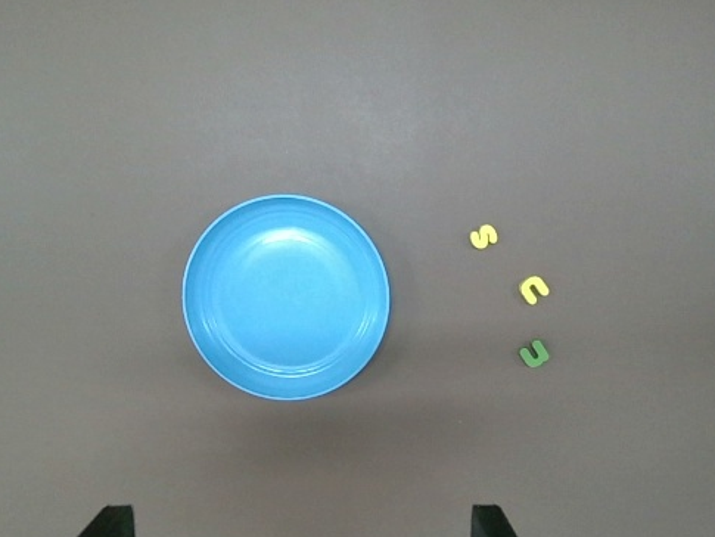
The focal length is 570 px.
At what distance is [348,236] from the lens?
550 mm

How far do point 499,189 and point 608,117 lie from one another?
121 mm

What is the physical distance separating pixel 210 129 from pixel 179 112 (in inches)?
1.31

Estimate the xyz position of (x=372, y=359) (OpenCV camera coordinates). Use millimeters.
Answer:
(14, 91, 570)

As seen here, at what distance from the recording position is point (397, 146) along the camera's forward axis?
0.554 meters

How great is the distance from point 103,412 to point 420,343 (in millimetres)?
334

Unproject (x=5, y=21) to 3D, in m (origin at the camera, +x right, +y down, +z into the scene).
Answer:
(-0.335, -0.234, 0.542)

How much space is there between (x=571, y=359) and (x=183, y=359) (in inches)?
15.33

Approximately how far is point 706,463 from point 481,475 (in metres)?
0.230

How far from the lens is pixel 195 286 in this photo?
54.7 cm

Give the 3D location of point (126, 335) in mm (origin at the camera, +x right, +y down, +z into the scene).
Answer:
(-234, 68, 567)

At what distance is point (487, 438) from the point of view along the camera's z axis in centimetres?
57.7

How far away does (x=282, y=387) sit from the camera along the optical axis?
55.4 centimetres

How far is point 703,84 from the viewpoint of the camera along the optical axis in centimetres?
55.0

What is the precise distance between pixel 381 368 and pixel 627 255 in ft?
0.865

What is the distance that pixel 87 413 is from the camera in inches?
22.59

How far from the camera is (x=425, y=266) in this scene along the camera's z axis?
0.563 m

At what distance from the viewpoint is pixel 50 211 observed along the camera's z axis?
55.7cm
